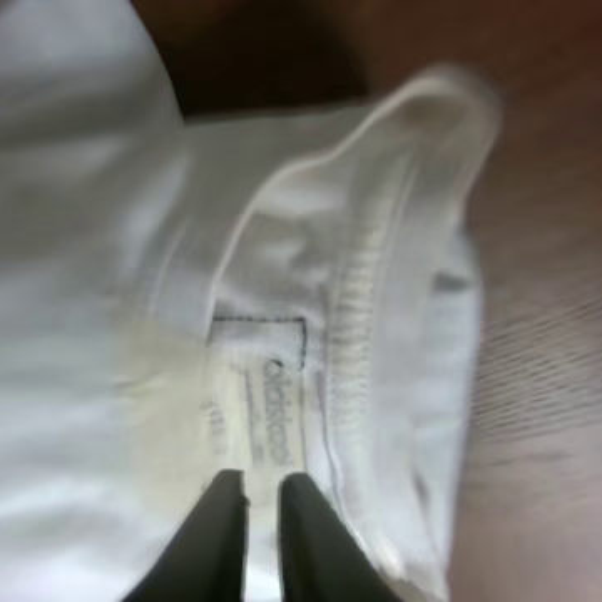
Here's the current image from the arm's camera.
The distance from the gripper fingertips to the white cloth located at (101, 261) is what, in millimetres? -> 129 millimetres
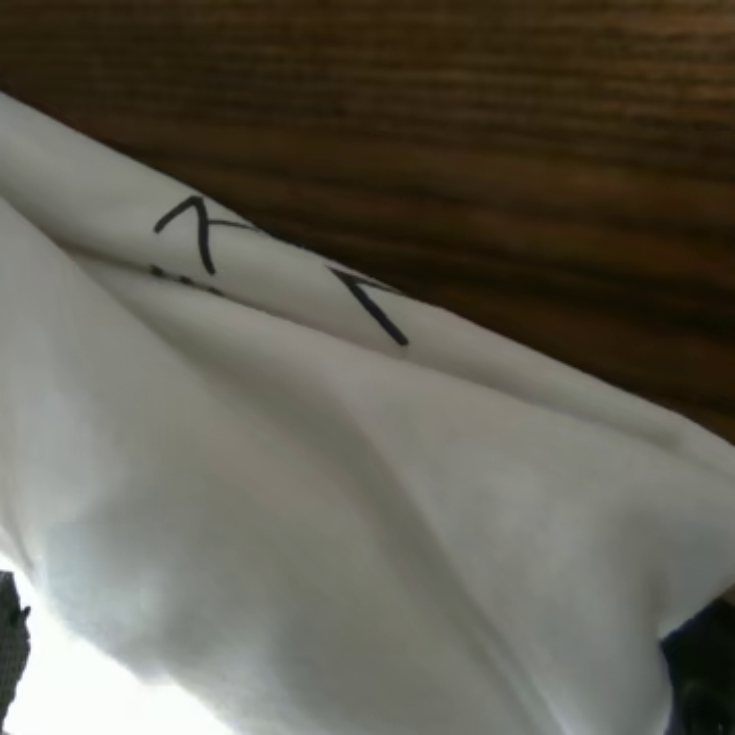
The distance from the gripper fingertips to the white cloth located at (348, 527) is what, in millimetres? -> 13 millimetres
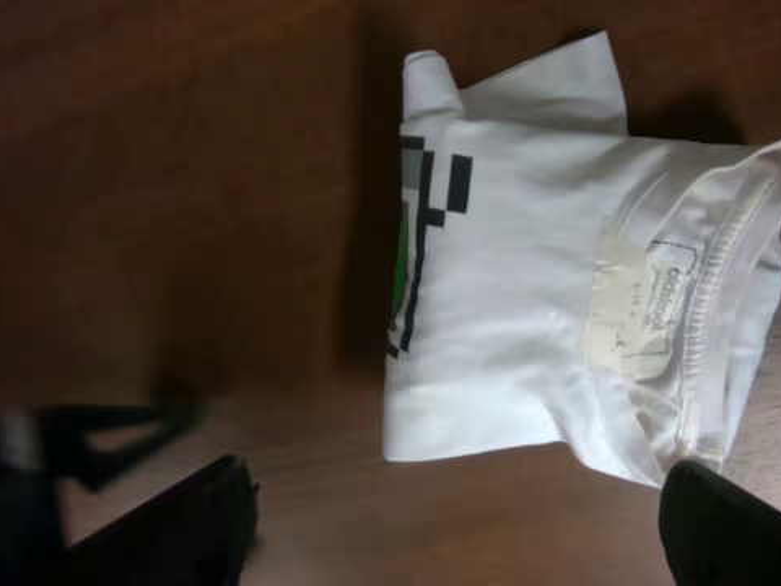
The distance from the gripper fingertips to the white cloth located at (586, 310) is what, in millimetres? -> 191 millimetres
